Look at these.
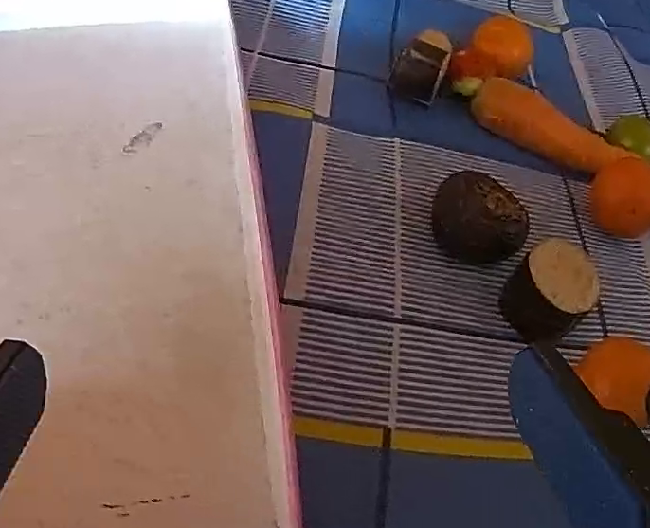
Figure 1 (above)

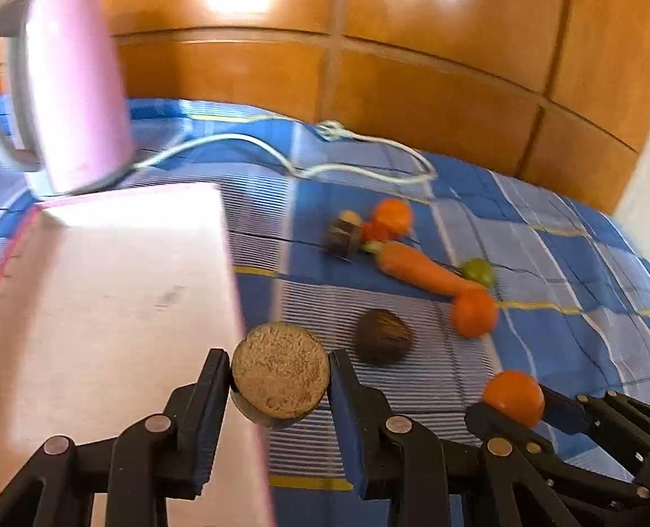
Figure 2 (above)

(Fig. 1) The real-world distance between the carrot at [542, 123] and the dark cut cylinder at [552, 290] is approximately 11.7cm.
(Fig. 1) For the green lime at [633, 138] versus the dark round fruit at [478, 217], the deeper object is the green lime.
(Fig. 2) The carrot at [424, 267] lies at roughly 28.4cm from the camera.
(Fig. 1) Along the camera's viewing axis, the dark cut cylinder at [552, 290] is 20.5cm out.
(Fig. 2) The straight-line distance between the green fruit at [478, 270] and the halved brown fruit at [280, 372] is 24.1cm.
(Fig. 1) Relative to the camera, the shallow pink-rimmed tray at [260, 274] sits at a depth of 18.5cm.
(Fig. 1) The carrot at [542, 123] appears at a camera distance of 28.3cm.
